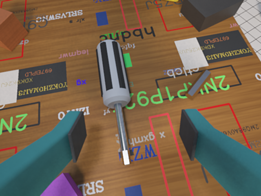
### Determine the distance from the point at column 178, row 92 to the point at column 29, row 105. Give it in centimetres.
14.3 cm

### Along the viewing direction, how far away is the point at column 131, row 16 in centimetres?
20.6 cm

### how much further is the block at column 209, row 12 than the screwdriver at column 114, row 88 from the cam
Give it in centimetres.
3.7 cm

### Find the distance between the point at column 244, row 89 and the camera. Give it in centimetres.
16.4 cm

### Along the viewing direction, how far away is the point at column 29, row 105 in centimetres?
16.4 cm

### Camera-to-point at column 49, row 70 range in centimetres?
17.9 cm

